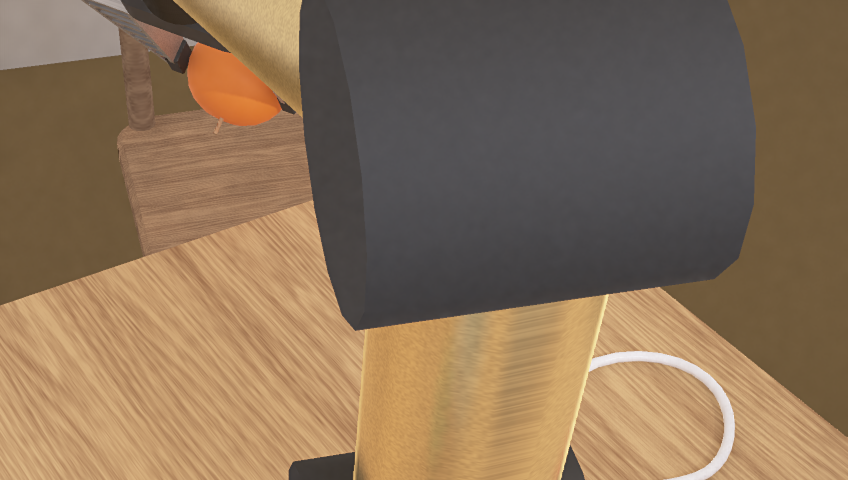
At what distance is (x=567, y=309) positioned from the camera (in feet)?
1.425

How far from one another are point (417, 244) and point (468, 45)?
0.045 meters

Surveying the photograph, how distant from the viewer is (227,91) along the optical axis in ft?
3.330

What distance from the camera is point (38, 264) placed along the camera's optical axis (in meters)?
2.459

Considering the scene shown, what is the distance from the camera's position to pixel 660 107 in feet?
1.276

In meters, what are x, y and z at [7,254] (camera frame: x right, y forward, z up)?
(-0.584, 2.478, -0.020)

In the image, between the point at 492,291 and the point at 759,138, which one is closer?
the point at 492,291

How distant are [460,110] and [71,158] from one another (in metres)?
2.370

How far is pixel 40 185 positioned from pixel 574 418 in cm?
220.8

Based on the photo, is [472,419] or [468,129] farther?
[472,419]

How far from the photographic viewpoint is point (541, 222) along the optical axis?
38.9 cm

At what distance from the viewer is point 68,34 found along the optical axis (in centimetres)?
290.4

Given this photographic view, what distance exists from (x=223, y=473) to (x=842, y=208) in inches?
72.71

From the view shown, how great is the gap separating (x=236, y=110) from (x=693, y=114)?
25.83 inches

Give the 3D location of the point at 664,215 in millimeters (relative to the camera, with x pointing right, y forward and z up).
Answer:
(54, 396, 5)

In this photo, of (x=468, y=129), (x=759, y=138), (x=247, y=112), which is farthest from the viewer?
(x=759, y=138)

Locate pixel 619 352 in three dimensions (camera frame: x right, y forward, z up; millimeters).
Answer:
(105, 953, -61)

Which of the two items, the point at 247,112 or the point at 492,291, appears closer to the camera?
the point at 492,291

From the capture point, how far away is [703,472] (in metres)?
0.875

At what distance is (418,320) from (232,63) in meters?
0.618

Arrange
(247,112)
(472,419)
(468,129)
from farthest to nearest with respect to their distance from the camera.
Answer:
(247,112)
(472,419)
(468,129)

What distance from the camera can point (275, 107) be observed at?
103.2 centimetres

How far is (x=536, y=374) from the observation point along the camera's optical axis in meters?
0.454
